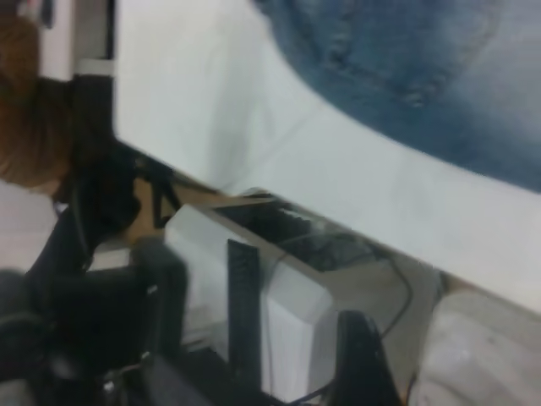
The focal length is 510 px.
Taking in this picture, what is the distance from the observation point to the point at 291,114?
467mm

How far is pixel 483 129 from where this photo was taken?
0.313 metres

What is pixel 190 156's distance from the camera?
2.072ft

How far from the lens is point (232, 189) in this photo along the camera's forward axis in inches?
22.17

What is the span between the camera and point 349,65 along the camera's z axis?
39.2cm

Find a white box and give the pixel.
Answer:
(279, 304)

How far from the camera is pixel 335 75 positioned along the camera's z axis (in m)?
0.405

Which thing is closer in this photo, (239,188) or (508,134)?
(508,134)

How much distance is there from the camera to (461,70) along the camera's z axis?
0.325 m

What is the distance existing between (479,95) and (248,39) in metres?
0.266

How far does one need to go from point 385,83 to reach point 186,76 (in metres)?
0.321

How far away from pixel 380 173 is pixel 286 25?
16.0 cm

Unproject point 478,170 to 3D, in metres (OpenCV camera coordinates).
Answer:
(0.130, -0.023, 0.317)

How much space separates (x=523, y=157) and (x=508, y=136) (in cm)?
1.6

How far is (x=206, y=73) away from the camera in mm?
585

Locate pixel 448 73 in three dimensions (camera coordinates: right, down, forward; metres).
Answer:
(0.116, -0.086, 0.330)
